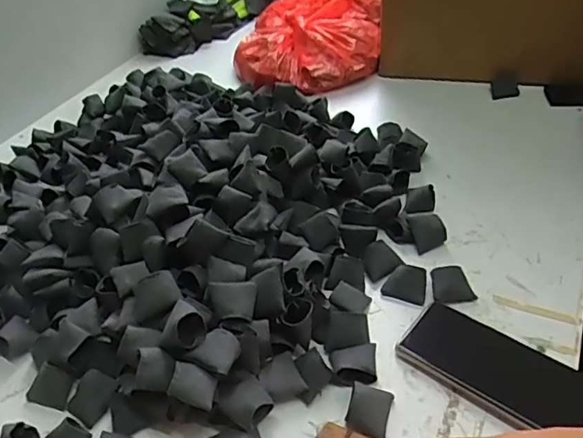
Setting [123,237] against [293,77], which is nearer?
[123,237]

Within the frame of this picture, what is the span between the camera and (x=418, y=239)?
0.60 m

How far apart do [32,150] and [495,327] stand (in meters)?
0.69

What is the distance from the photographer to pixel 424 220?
1.991 feet

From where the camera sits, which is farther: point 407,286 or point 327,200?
point 327,200

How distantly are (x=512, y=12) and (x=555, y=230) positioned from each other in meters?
0.40

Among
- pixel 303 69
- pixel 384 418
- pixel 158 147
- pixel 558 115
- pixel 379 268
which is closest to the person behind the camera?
pixel 384 418

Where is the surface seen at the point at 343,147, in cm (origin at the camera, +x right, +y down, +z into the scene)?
(6.9, -9.5, 69.8)

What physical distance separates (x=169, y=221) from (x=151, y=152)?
13.6 centimetres

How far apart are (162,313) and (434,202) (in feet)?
1.20

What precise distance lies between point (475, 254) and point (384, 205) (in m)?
0.11

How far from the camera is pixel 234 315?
0.47 meters

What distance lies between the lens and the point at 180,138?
2.164ft

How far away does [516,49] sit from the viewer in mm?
970

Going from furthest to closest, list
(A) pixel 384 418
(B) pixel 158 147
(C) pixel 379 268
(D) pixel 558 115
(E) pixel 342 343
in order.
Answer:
(D) pixel 558 115 → (B) pixel 158 147 → (C) pixel 379 268 → (E) pixel 342 343 → (A) pixel 384 418

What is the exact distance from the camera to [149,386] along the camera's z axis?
0.43 meters

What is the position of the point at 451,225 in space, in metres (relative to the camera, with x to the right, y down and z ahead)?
(0.187, 0.008, 0.617)

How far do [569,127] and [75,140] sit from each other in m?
0.74

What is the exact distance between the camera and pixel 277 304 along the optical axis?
49.5 cm

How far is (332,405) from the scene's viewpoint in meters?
0.46

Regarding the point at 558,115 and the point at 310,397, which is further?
the point at 558,115

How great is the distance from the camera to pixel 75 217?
25.17 inches

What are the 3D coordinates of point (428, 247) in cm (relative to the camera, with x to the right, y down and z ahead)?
(15.6, 3.2, 60.1)
